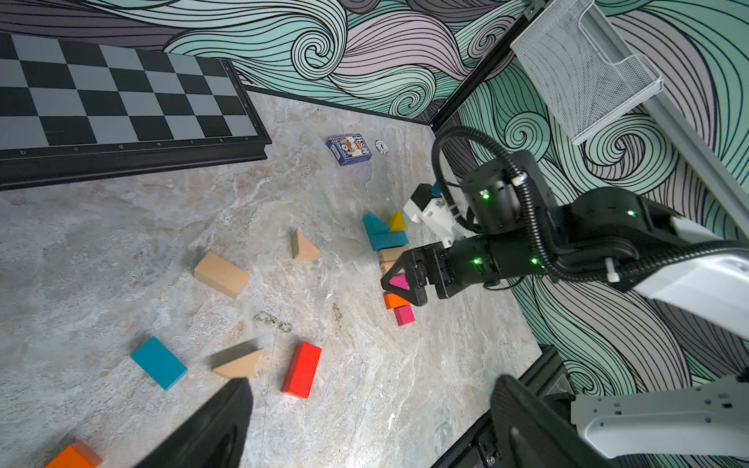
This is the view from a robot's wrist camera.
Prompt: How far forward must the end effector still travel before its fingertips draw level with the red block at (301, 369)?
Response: Approx. 17.0 cm

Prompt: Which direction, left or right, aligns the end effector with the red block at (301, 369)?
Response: Left

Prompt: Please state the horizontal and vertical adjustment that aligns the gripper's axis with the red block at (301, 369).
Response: Left: 8.8 cm, down: 20.8 cm

